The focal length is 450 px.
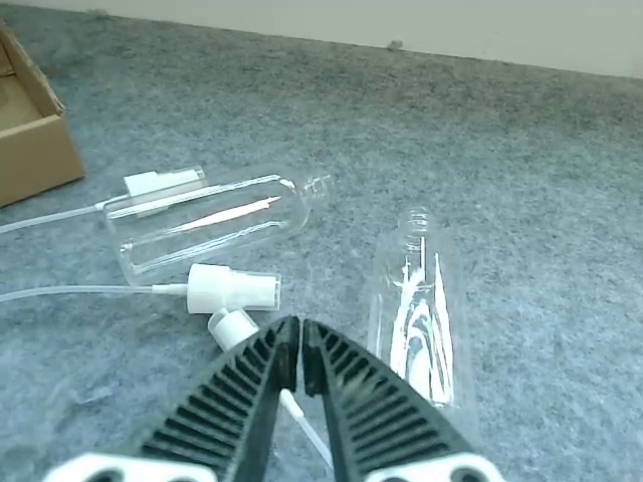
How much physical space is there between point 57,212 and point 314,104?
0.599 ft

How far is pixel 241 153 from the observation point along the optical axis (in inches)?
11.49

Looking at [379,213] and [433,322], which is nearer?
[433,322]

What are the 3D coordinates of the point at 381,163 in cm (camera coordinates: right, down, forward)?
(3.2, -5.1, 29.4)

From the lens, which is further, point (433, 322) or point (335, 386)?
point (433, 322)

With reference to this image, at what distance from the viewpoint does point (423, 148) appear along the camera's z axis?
0.31m

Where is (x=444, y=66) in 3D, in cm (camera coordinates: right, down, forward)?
(9.4, -14.7, 38.2)

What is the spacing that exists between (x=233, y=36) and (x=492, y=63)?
0.741 feet

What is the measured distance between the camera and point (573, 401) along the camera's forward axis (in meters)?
0.20

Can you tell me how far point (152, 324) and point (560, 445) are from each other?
18.0cm

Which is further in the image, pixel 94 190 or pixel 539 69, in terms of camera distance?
pixel 539 69

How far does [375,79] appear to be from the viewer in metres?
0.36

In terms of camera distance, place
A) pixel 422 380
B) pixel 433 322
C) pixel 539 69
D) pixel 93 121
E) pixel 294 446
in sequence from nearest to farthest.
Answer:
pixel 294 446, pixel 422 380, pixel 433 322, pixel 93 121, pixel 539 69

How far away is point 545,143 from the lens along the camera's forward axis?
320mm

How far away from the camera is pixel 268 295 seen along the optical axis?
0.673 feet

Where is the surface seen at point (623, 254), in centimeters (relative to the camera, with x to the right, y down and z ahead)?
(16.2, 0.7, 25.4)

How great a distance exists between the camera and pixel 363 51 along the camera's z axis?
39.1 centimetres

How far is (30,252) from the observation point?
229 mm

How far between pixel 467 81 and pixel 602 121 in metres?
0.10

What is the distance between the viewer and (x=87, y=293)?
215 mm

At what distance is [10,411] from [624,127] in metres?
0.41

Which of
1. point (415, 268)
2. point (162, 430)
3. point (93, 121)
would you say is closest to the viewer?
point (162, 430)

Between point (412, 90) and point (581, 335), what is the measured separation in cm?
22.0
